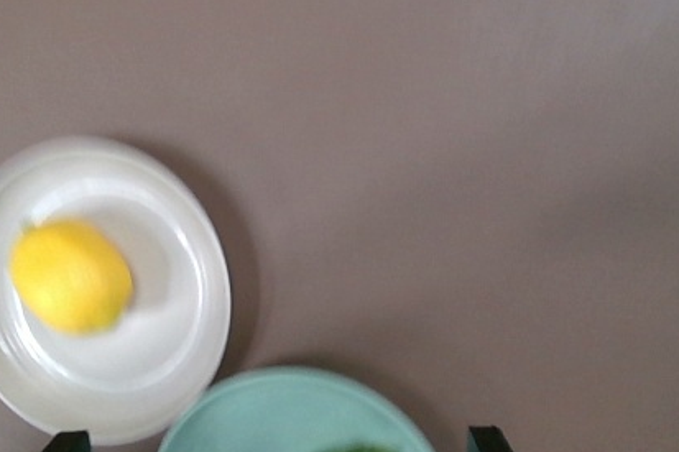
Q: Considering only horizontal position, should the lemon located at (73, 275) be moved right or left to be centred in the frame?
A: right
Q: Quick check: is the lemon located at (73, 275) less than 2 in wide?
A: No.
